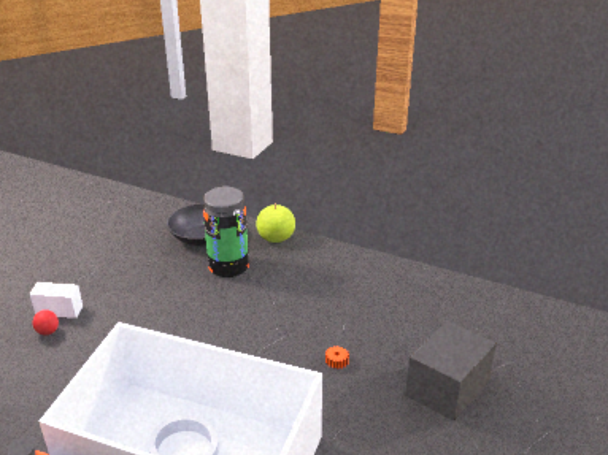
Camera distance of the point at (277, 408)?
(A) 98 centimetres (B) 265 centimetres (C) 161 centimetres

A

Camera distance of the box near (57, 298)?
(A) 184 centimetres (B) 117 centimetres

B

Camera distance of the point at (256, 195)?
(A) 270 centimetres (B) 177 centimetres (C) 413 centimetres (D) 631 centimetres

A

